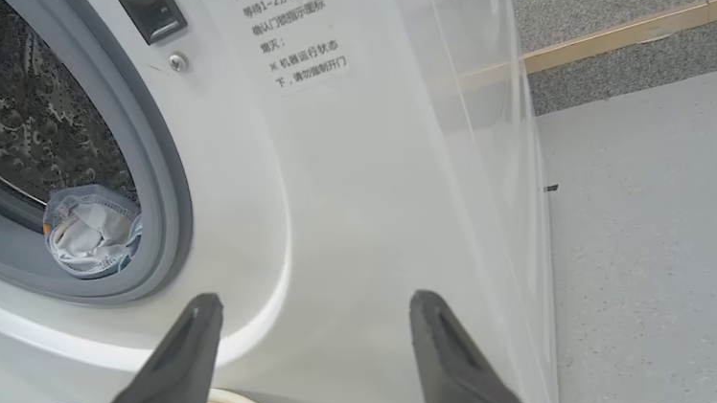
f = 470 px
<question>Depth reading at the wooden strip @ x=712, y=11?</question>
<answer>~776 mm</answer>
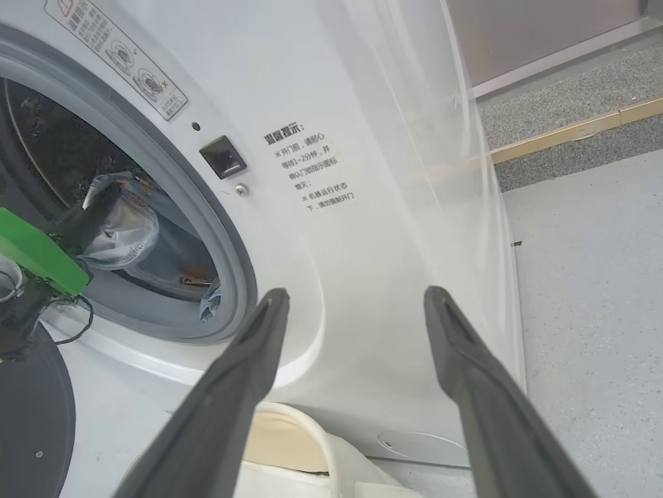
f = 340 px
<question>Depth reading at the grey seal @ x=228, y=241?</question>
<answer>~269 mm</answer>
